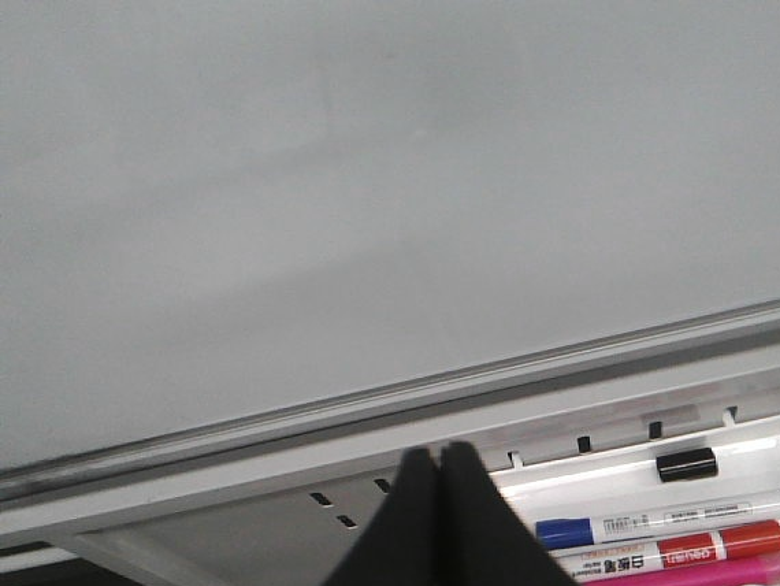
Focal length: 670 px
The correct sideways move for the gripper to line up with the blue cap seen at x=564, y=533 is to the right.
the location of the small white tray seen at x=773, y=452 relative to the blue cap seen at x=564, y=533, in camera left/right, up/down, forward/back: 12 cm to the right, 5 cm up and 0 cm back
